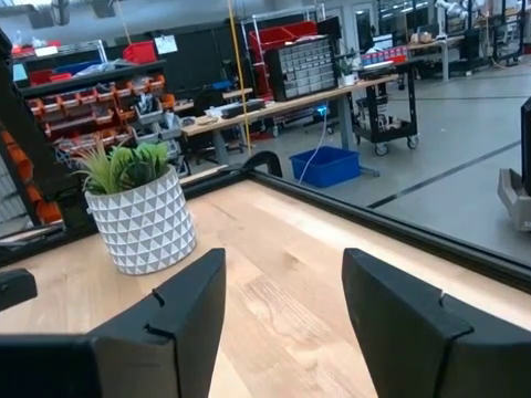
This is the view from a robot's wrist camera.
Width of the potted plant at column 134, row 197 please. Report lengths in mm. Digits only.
121
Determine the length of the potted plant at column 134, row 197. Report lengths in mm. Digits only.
178
